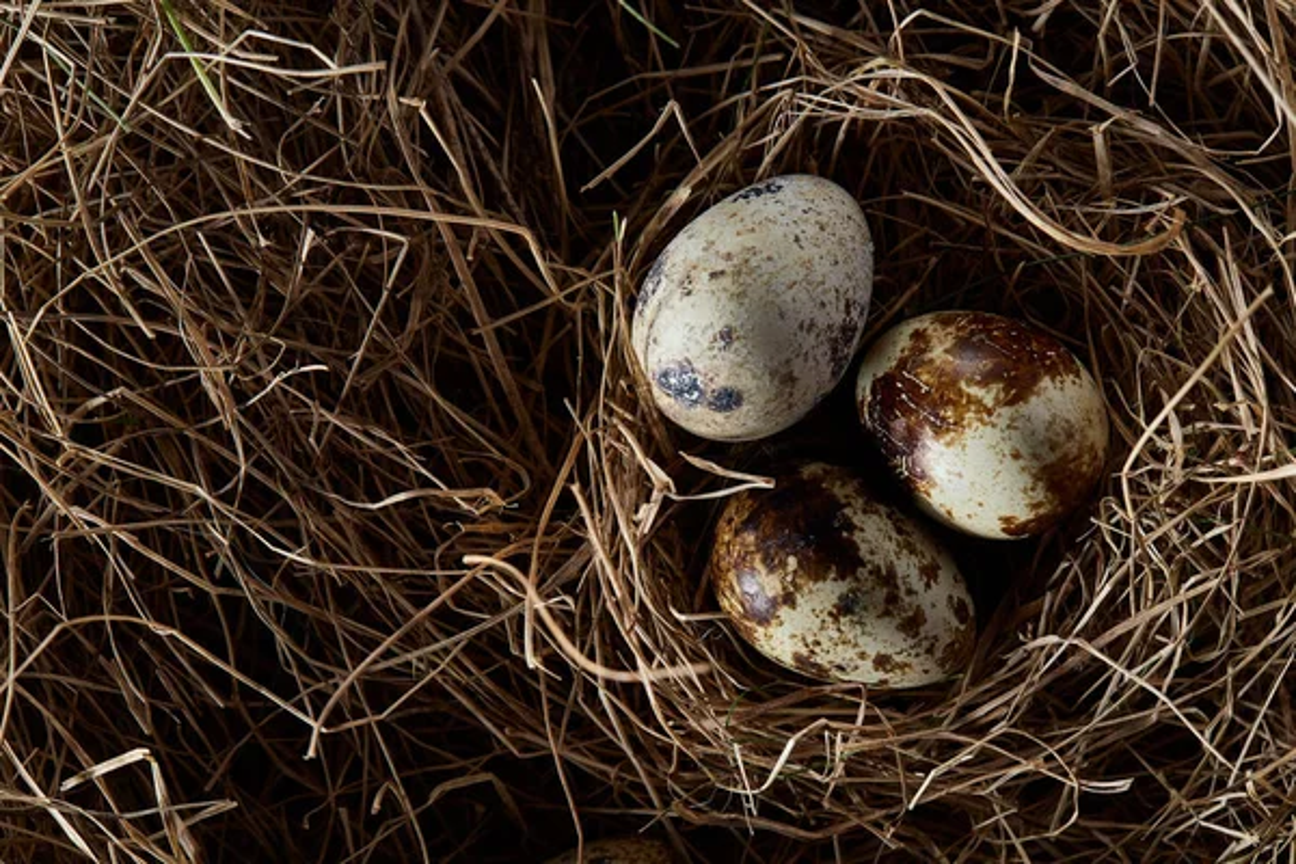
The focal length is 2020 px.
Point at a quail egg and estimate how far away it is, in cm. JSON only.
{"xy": [757, 307], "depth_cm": 23.0}
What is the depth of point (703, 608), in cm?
25.3
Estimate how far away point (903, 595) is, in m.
0.235
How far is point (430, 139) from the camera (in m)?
0.258
